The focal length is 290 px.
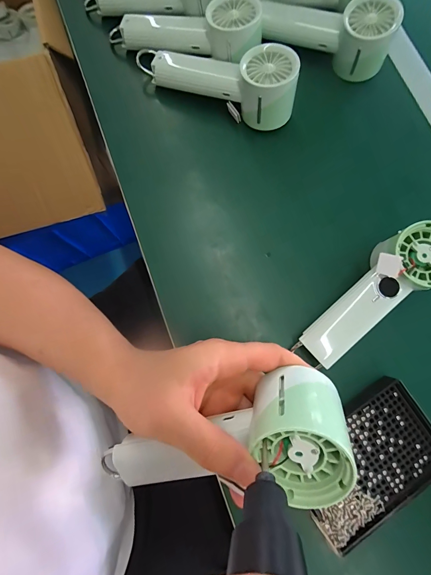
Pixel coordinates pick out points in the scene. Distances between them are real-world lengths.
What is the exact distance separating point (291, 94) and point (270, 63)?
0.038 metres

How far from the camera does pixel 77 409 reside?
0.310 m

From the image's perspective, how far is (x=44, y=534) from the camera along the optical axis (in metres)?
0.244

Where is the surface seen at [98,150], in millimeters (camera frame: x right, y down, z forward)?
(-245, -289, 613)

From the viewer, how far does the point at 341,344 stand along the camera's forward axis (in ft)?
0.943

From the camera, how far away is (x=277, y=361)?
0.219 meters

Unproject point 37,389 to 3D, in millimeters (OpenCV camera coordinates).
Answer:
(-163, 92, 278)

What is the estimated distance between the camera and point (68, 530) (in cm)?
26.1

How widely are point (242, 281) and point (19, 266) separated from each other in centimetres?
22.2

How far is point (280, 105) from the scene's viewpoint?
1.039 feet

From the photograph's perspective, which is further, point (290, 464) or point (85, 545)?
point (85, 545)

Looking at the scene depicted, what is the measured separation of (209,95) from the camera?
35.0cm

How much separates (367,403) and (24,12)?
3.385ft

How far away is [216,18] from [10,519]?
507 millimetres

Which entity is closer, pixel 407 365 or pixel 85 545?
pixel 85 545

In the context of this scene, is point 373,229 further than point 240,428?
Yes

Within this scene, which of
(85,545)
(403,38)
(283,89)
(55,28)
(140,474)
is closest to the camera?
(140,474)

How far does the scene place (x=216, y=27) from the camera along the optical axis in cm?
31.1

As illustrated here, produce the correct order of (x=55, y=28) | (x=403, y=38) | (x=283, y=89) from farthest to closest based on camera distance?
1. (x=55, y=28)
2. (x=403, y=38)
3. (x=283, y=89)

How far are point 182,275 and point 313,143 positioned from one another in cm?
23.8

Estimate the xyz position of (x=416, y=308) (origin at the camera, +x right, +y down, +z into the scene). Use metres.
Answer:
(0.231, 0.023, 0.332)

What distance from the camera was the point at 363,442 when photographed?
0.285m

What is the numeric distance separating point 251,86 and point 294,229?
6.31 inches
